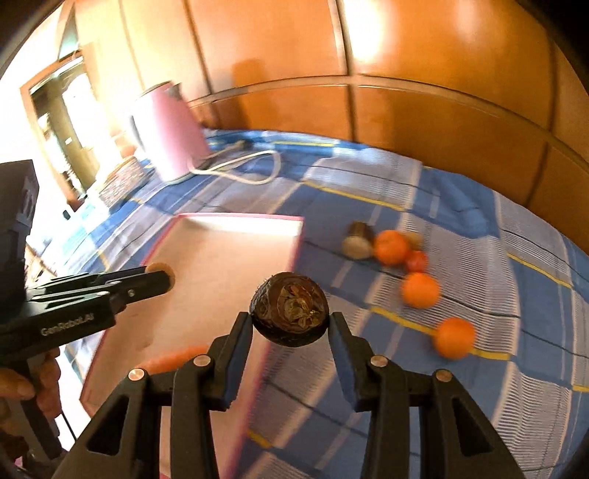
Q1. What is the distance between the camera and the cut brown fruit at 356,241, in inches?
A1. 8.9 inches

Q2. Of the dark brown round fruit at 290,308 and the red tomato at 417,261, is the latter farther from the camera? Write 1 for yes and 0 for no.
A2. 1

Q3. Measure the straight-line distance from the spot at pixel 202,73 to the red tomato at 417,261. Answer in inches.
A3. 25.3 inches

